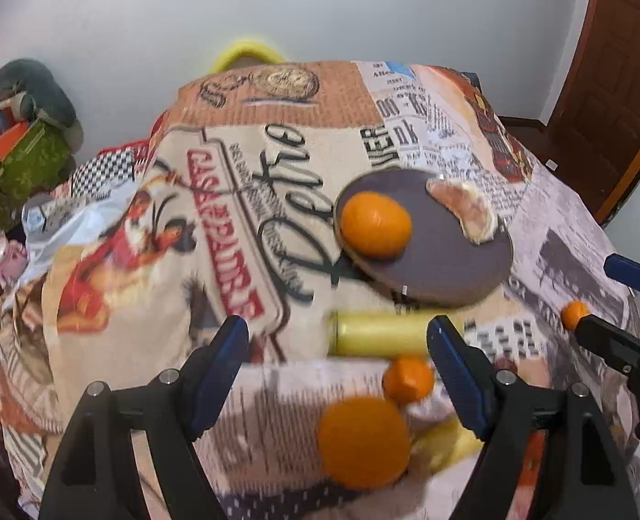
So how much further back is the grey plate at (429, 266) than the spot at pixel (320, 353), then? Use a full sentence. The offset in depth of the grey plate at (429, 266) relative to the spot at pixel (320, 353) is 3.8 cm.
Tell me the distance between the grey plate at (429, 266) and the spot at pixel (320, 353). Use a full sentence. The real-world distance between the grey plate at (429, 266) and the spot at pixel (320, 353) is approximately 13.0 cm.
What's the distance to the spot at pixel (189, 115) from the camera position? Use a full sentence. The depth of the spot at pixel (189, 115) is 36.4 cm.
distance camera the spot at pixel (305, 45)
Use a full sentence. From the viewpoint of this photo, the spot at pixel (305, 45) is 96.5 cm away.
Estimate how far from the lens the spot at pixel (211, 221) is. Use a full sentence. The distance from the camera to the spot at pixel (211, 221) is 28.8 cm.
What's the camera depth reading for the spot at pixel (485, 221)? Use a full sentence. Looking through the camera, the spot at pixel (485, 221) is about 27.0 cm away.
Find the distance between the spot at pixel (157, 170) and the camera. Use a full sentence. The scene depth at the spot at pixel (157, 170) is 28.1 cm.
Estimate how far from the lens the spot at pixel (372, 483) is. Use a full sentence. In this image, the depth of the spot at pixel (372, 483) is roughly 12.4 cm.
